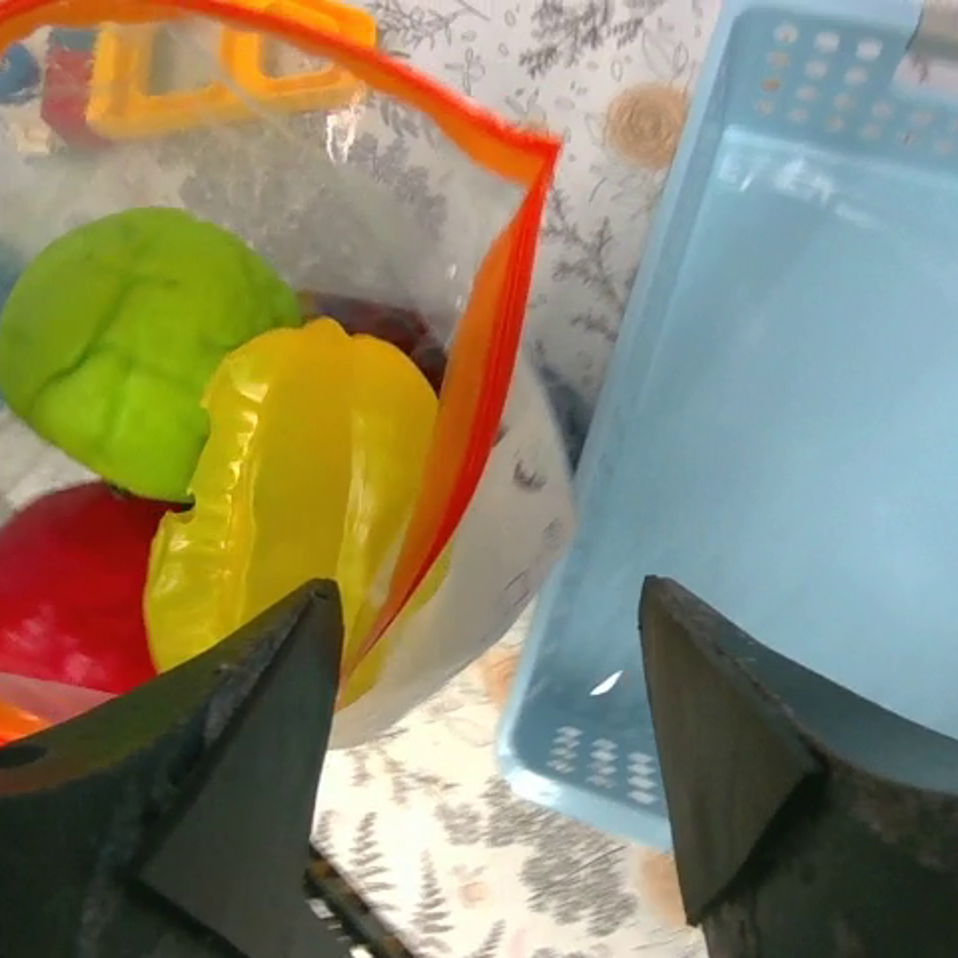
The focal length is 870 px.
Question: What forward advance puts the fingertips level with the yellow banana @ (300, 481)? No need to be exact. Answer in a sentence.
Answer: Only counting the approach direction, the yellow banana @ (300, 481) is forward of the fingertip plane by 3 cm.

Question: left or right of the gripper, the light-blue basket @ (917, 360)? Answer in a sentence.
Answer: The lateral correction needed for the light-blue basket @ (917, 360) is to the right.

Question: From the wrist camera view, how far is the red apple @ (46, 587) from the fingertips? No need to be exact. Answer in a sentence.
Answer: Distance from the claw tips to the red apple @ (46, 587) is estimated at 12 cm.

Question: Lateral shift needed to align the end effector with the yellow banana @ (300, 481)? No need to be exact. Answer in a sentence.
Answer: Relative to the jaws, the side-to-side position of the yellow banana @ (300, 481) is 4 cm left.

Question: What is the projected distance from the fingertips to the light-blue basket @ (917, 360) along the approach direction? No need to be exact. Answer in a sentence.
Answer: Along the gripper's pointing direction, the light-blue basket @ (917, 360) lies ahead of the fingertips by 19 cm.

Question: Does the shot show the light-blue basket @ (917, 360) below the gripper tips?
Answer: No.

